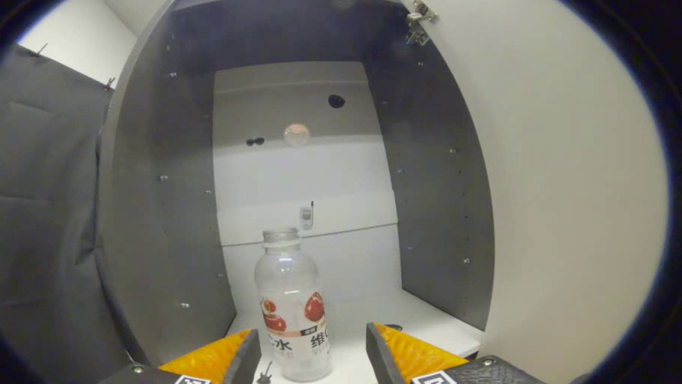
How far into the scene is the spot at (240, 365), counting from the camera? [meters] 0.080 m or so.
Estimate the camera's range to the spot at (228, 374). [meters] Close to 0.068 m.
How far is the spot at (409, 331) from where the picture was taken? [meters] Roughly 0.343 m from the viewpoint.
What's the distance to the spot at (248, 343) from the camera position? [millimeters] I'd say 101 mm.
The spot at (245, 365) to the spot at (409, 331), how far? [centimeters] roughly 35.6 cm
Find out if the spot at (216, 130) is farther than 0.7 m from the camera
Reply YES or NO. NO
